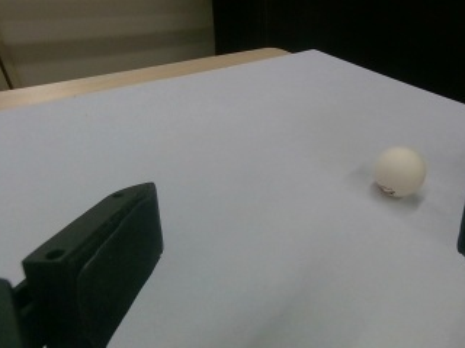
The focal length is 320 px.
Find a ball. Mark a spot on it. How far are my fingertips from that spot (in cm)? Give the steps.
Where the fingertips would meet: at (304, 195), depth ≈ 11.4 cm
Ball: at (400, 171), depth ≈ 23.3 cm
Ahead = object depth - fingertip depth = 23.3 - 11.4 = 11.9 cm
Right of the fingertips ≈ 8.1 cm
Down from the fingertips ≈ -0.9 cm
Distance = sqrt(ahead^2 + right^2 + down^2) = sqrt(11.9^2 + 8.1^2 + (-0.9)^2) = 14.4 cm
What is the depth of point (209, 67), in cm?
49.5
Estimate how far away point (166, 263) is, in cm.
18.4
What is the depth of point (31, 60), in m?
1.196
